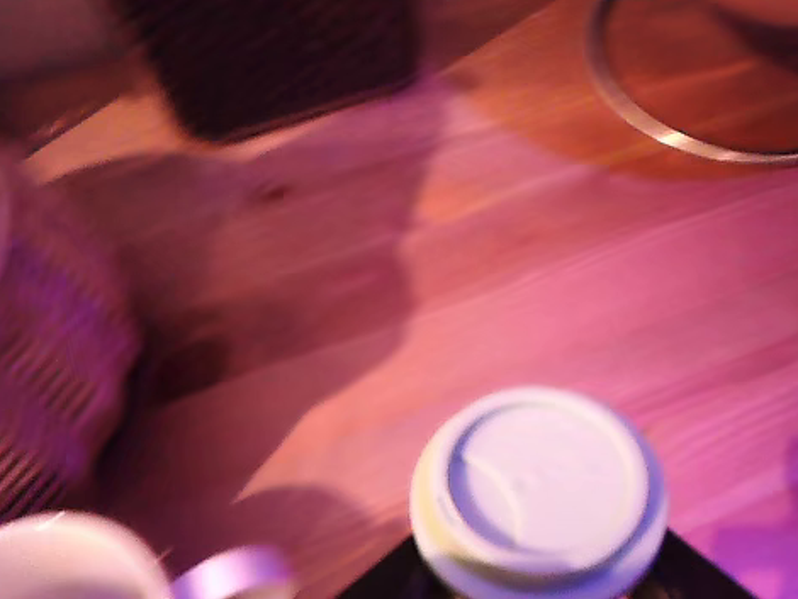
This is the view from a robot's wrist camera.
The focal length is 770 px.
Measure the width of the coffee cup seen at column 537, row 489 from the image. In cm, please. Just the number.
3.1
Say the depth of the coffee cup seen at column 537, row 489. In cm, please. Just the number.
9.5
